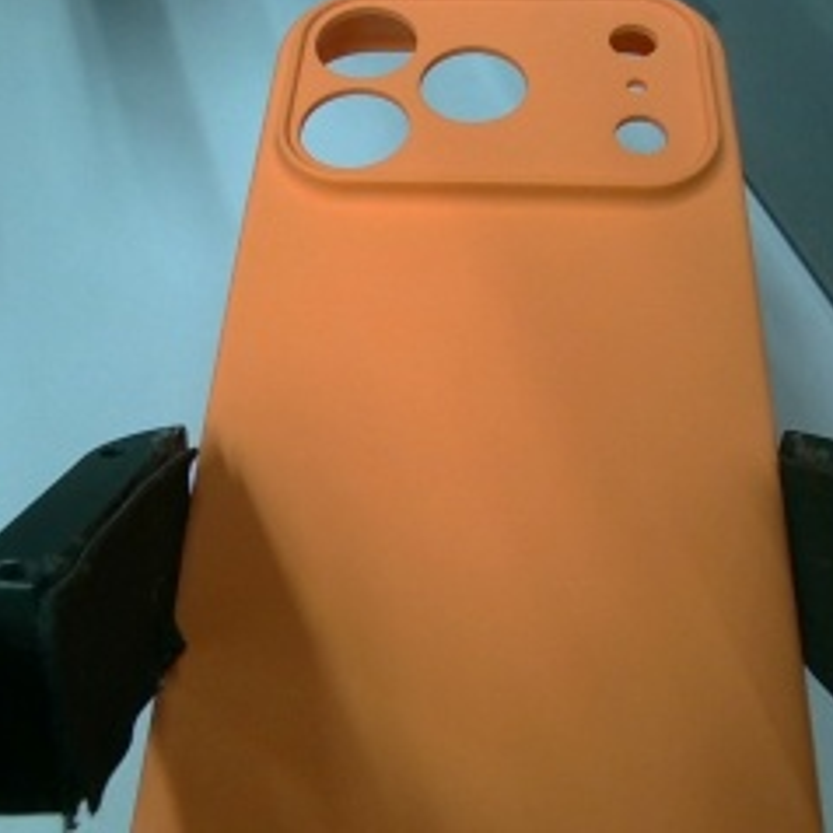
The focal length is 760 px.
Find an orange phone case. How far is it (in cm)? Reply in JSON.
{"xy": [488, 603], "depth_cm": 7.9}
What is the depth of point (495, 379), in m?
0.088
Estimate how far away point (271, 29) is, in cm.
22.7
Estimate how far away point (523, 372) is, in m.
0.088
